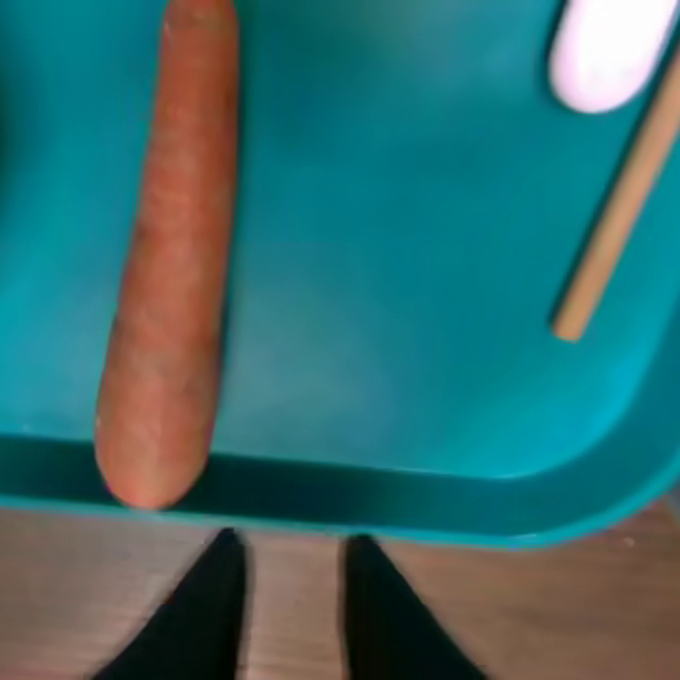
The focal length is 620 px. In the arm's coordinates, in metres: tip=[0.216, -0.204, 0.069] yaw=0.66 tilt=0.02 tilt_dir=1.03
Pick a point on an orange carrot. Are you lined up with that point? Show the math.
Orange carrot: at (170, 265)
Where the gripper would land: (289, 344)
Gap right in the picture: about -0.026 m
Gap up in the picture: about 0.029 m
Picture right, in the arm's axes = (cos(yaw), sin(yaw)) = (cos(0.66), sin(0.66)) = (0.790, 0.613)
Picture up, in the arm's axes = (-sin(yaw), cos(yaw)) = (-0.613, 0.790)
Move = gap right * picture right + gap up * picture up = -0.026 * (0.790, 0.613) + 0.029 * (-0.613, 0.790) = (-0.038, 0.007) m
Target = tip + move = (0.216, -0.204) + (-0.038, 0.007) = (0.178, -0.197) m
Distance to move = sqrt((-0.038)^2 + 0.007^2) = 0.039 m
Lined up (within 0.02 m)? 0.039 >= 0.02, so no
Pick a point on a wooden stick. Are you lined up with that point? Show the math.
Wooden stick: at (637, 180)
Where the gripper would land: (289, 344)
Gap right in the picture: about 0.079 m
Gap up in the picture: about 0.045 m
Picture right, in the arm's axes = (cos(yaw), sin(yaw)) = (cos(0.66), sin(0.66)) = (0.790, 0.613)
Picture up, in the arm's axes = (-sin(yaw), cos(yaw)) = (-0.613, 0.790)
Move = gap right * picture right + gap up * picture up = 0.079 * (0.790, 0.613) + 0.045 * (-0.613, 0.790) = (0.035, 0.084) m
Target = tip + move = (0.216, -0.204) + (0.035, 0.084) = (0.251, -0.120) m
Distance to move = sqrt(0.035^2 + 0.084^2) = 0.091 m
Lined up (within 0.02 m)? 0.091 >= 0.02, so no
